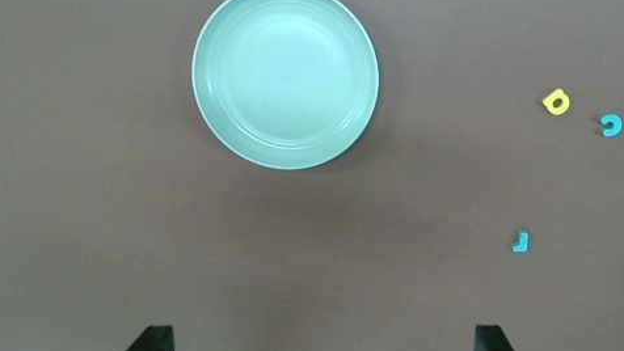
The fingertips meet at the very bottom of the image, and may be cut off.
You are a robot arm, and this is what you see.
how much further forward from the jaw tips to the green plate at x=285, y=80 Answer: 39.9 centimetres
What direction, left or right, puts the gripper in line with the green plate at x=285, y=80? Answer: Left
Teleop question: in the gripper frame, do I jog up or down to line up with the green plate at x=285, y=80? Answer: Up
